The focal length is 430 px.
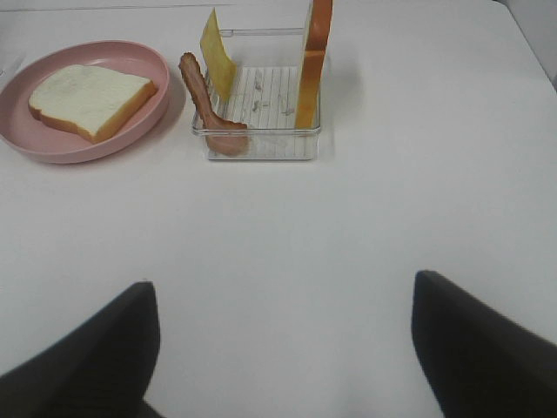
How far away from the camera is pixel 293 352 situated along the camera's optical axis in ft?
1.112

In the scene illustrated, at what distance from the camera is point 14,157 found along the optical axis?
0.495 m

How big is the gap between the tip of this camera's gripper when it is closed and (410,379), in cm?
24.7

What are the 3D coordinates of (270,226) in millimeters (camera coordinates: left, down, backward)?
(9, 32, -416)

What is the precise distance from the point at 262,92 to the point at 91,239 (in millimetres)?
265

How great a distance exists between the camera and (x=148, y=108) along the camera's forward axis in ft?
1.735

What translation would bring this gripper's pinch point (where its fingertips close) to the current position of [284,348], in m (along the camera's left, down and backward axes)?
(-0.003, 0.090, -0.221)

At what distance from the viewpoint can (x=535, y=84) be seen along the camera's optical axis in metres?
0.526

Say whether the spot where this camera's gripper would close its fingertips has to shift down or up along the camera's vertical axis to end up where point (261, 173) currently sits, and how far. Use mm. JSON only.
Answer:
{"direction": "up", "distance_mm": 52}

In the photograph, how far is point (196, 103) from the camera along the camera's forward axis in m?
0.450

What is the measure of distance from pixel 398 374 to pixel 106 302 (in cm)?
24.5

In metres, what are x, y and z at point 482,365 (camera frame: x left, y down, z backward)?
(-0.039, 0.033, -0.085)

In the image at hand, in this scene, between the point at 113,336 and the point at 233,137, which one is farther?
the point at 233,137

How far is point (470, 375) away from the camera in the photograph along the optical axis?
0.090 m

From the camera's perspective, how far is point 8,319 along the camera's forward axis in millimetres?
371

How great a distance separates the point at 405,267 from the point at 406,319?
4.7 cm

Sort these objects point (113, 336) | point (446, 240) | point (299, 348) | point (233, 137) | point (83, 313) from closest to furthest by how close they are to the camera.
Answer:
point (113, 336), point (299, 348), point (83, 313), point (446, 240), point (233, 137)

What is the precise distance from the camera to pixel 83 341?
0.282 feet

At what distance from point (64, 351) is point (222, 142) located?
0.382 metres

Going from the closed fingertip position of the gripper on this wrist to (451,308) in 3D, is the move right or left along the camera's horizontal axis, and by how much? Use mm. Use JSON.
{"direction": "right", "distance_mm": 38}

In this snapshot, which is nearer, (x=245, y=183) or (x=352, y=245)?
(x=352, y=245)

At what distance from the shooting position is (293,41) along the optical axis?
0.552 m

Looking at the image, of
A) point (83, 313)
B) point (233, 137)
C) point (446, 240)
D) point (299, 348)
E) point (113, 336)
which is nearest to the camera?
point (113, 336)

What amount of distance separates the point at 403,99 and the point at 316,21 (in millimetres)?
167

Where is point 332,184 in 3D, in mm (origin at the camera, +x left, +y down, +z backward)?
(-54, -9, -446)

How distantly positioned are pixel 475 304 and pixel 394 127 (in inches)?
16.43

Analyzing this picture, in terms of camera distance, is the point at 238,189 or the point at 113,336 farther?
the point at 238,189
